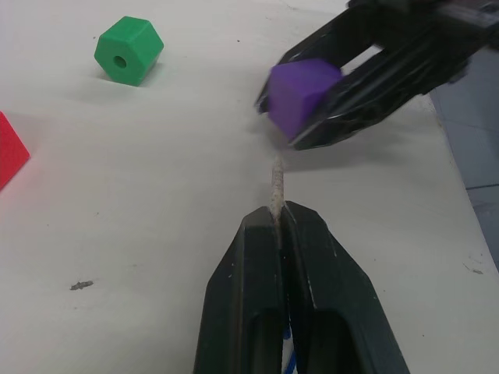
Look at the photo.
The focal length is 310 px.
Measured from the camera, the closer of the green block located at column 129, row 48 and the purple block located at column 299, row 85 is the purple block.
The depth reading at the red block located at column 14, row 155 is 5.6 in.
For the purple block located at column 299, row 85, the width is 1.5 in.
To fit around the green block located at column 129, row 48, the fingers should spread 1.6 in.
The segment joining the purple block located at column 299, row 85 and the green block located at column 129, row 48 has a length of 4.1 in.
